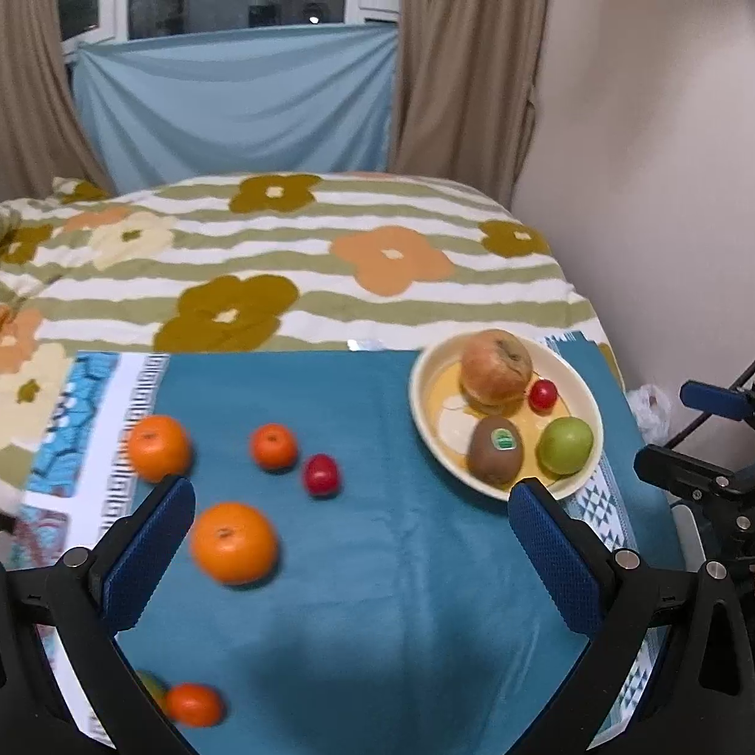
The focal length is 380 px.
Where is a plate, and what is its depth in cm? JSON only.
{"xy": [441, 385], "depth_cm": 36.7}
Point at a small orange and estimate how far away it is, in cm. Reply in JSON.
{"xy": [232, 541], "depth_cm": 21.7}
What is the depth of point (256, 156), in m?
1.31
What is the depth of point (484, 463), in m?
0.28
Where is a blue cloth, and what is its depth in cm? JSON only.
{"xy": [263, 99], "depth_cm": 113.5}
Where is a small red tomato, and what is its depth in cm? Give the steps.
Location: (320, 475)
Edges: (321, 454), (321, 497)
Size in pixels = 497 - 454 = 43 px
Real size: about 3.4 cm
Distance from the camera = focal length * real size / size in pixels = 380 * 3.4 / 43 = 30.0 cm
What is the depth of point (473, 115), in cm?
115.8
